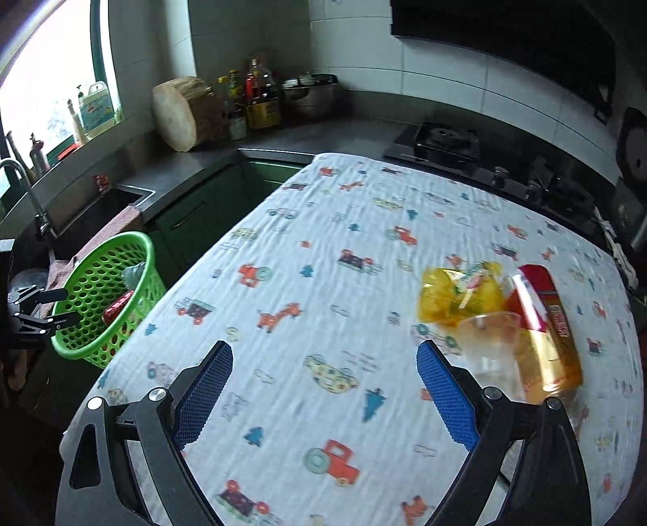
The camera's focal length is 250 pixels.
The spot at pixel (220, 450) or the spot at pixel (259, 198): which one is farther away from the camera?

the spot at pixel (259, 198)

Where in the image do you see a cloth-covered table, and how far from the camera (in inches)?

(324, 243), 13.0 inches

Need depth of the spot at pixel (204, 286) from the camera. I need it in inches.

11.4 inches

